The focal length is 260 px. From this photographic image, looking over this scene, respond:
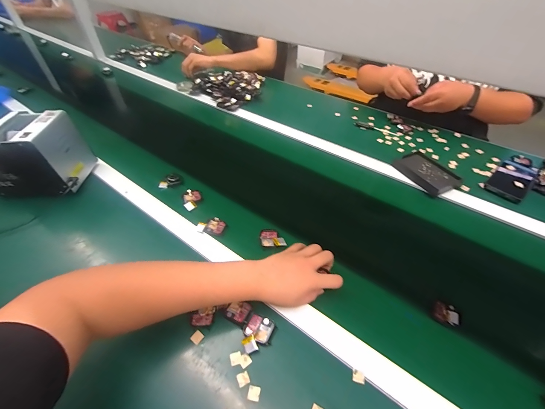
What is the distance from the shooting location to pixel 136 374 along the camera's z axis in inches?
17.39

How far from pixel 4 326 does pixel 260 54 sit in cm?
110.7

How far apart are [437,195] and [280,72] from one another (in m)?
1.100

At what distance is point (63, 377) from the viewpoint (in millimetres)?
259

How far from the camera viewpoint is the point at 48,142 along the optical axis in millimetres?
515

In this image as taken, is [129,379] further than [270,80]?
No

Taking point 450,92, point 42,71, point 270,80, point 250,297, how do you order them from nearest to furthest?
point 250,297
point 450,92
point 270,80
point 42,71

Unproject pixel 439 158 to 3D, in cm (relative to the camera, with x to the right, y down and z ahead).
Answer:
(46.3, -12.8, 71.6)

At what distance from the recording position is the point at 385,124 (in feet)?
2.725

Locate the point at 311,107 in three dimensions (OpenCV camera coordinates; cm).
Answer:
(13.8, -34.5, 92.0)

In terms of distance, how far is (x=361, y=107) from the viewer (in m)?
0.910

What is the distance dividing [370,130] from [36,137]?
831mm

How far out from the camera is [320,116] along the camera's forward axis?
2.900 feet

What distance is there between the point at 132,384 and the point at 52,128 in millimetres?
516

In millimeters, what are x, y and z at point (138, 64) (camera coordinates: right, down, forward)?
(-581, -607, 1126)

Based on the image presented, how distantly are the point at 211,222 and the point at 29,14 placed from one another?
2.356m

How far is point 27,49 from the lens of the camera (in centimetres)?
155.1

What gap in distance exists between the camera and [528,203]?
582 mm

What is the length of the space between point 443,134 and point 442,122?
0.637ft

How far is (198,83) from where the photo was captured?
3.245ft

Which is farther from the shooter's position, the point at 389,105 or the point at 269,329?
the point at 389,105

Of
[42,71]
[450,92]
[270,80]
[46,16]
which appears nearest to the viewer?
[450,92]

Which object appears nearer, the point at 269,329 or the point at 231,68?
the point at 269,329
